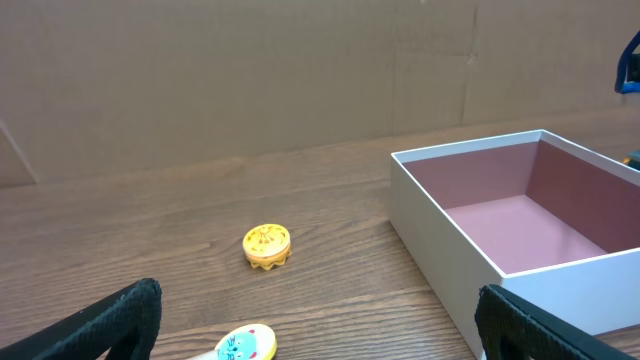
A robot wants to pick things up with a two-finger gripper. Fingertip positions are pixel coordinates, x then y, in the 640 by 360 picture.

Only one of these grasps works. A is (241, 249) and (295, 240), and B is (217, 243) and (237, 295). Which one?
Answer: A

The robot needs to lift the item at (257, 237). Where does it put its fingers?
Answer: [[237, 260], [300, 244]]

